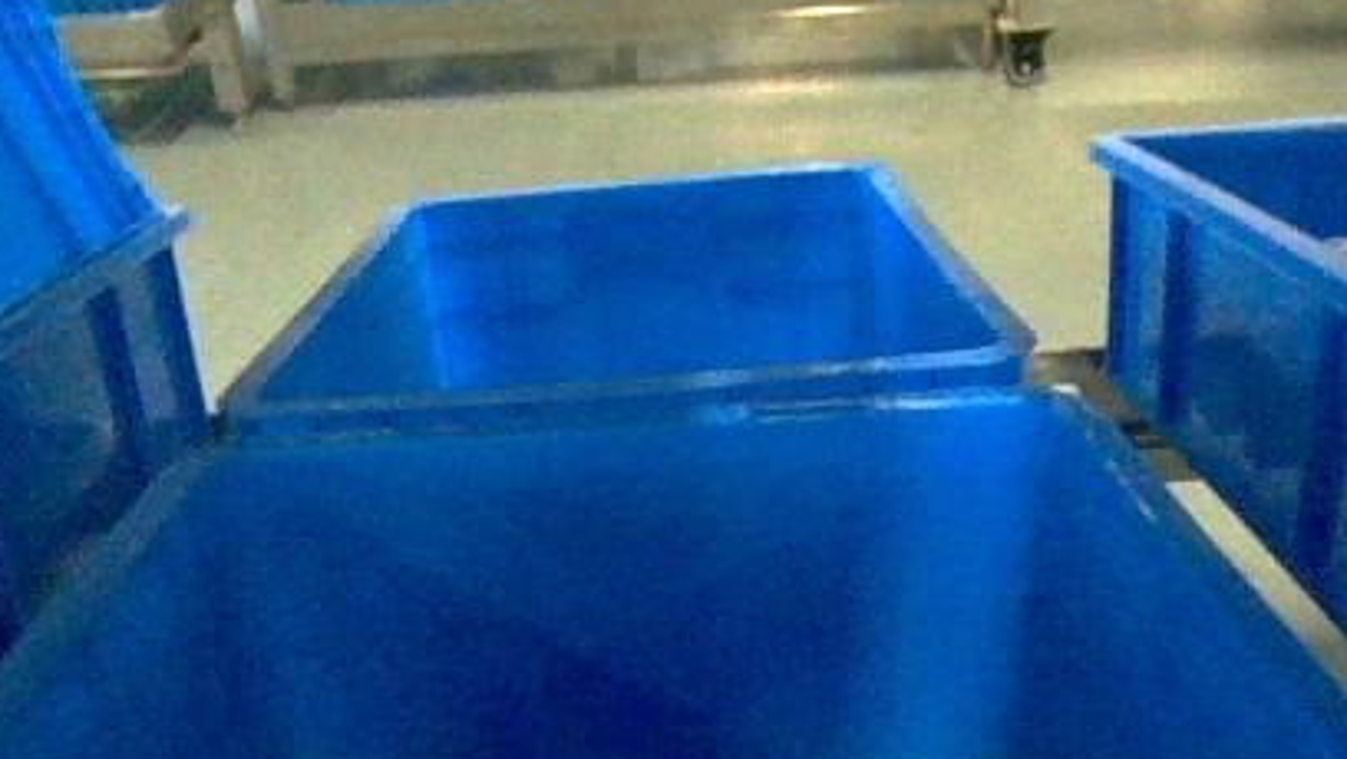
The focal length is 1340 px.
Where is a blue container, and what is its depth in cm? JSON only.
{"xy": [609, 275], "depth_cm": 88.0}
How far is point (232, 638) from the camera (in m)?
0.468
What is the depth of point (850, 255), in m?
0.854
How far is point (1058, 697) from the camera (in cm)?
46.6
